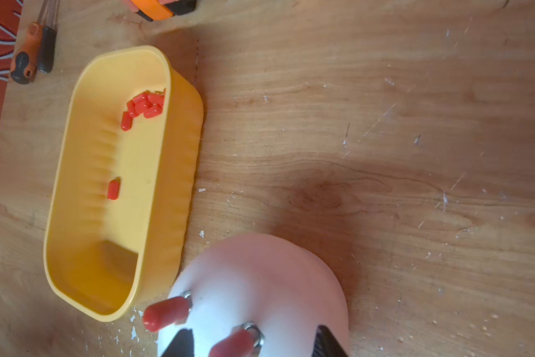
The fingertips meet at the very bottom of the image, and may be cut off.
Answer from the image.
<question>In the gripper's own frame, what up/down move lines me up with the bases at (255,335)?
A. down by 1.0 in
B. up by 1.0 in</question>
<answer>A</answer>
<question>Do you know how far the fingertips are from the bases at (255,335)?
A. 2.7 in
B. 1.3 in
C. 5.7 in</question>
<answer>B</answer>
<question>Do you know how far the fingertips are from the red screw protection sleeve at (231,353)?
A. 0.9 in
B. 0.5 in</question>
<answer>A</answer>
